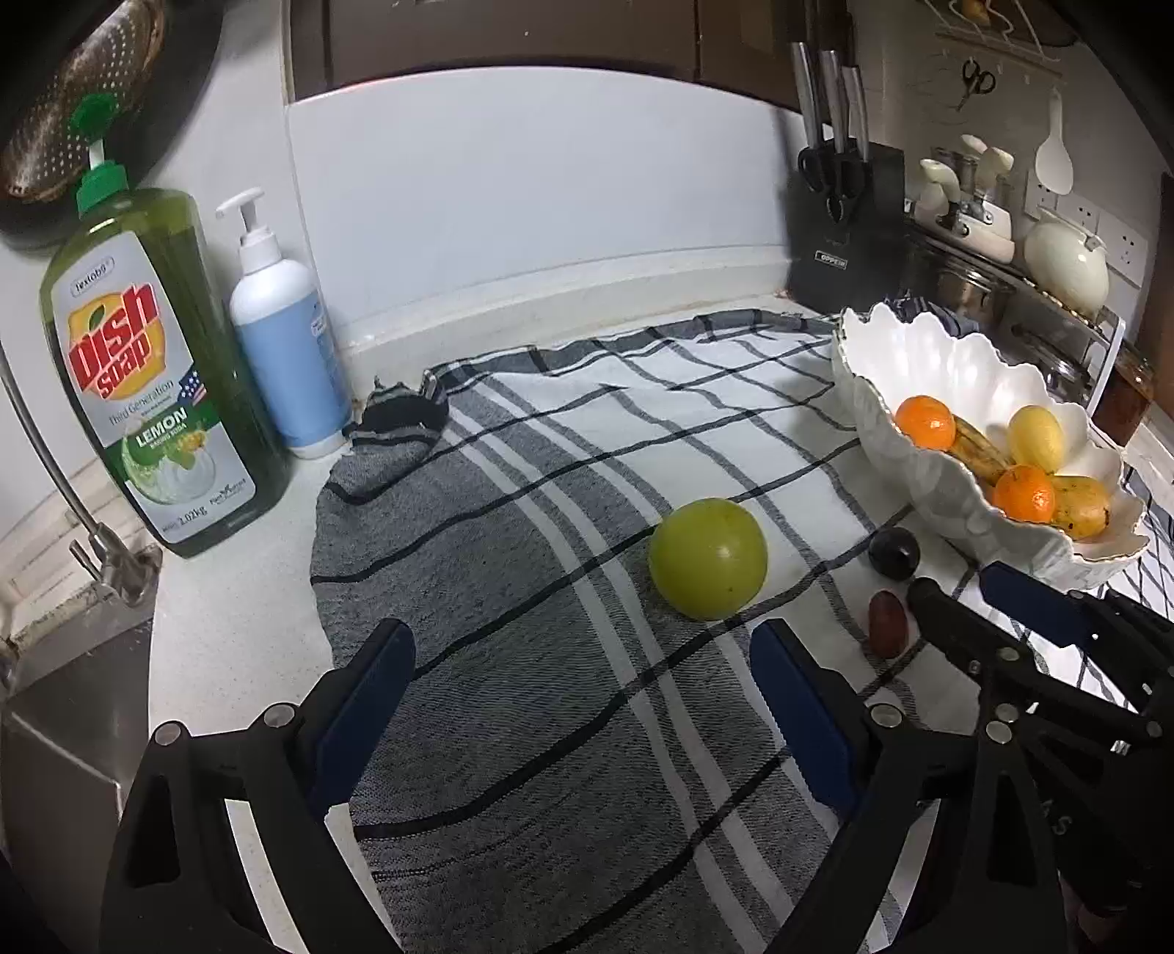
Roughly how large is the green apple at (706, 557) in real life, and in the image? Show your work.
Real size ≈ 4.7 cm
Endpoints: (689, 503), (727, 618)
Size in pixels = √((727 - 689)² + (618 - 503)²) = 121 px
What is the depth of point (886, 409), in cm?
18.2
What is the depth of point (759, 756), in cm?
13.7
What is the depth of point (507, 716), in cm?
15.4
